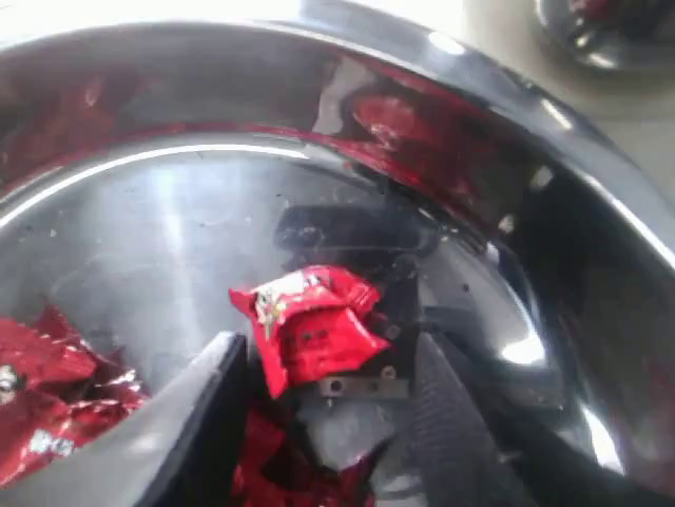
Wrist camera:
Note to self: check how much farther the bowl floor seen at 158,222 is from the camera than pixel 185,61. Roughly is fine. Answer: The gap is 25 mm.
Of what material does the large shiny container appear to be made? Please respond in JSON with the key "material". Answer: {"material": "metal"}
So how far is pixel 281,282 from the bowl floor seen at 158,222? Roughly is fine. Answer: 36 mm
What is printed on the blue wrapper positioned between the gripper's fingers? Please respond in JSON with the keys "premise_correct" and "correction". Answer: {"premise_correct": false, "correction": "The wrapper between the gripper's fingers is red, not blue."}
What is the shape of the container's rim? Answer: Round and curved
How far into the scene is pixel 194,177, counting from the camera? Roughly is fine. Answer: It's about 130 mm away.
